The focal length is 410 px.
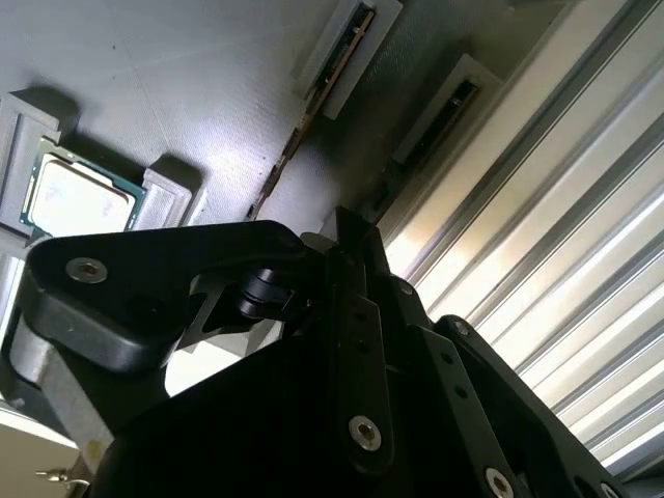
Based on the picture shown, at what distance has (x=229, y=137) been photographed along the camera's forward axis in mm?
145

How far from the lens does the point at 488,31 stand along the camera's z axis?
13.0cm

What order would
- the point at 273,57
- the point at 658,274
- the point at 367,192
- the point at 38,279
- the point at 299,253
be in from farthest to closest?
the point at 658,274
the point at 367,192
the point at 273,57
the point at 299,253
the point at 38,279

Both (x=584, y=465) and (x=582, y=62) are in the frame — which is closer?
(x=584, y=465)

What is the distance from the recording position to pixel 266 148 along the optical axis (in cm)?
14.7

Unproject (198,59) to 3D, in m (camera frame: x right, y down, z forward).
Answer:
(-0.043, -0.062, 0.133)

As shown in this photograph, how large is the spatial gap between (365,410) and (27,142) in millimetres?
144

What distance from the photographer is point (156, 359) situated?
0.069m

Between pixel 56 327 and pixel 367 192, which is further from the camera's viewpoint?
pixel 367 192

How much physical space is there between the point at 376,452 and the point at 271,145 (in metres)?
0.112

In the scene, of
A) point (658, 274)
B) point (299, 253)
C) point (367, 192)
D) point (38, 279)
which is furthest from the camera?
point (658, 274)

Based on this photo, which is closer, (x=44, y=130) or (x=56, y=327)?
(x=56, y=327)

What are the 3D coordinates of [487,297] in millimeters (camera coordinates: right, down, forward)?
(71, 22, 187)

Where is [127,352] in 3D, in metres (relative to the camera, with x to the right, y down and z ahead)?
(-0.033, 0.017, 0.066)

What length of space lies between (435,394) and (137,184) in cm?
12.6

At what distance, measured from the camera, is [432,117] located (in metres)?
0.123

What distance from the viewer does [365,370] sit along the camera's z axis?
0.246ft

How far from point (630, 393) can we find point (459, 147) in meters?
0.172

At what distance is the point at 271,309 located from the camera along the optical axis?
0.353 feet

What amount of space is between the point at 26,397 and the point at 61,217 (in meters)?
0.094

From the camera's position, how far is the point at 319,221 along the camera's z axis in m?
0.159

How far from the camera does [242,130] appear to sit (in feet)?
0.471

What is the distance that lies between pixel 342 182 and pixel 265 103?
0.128ft
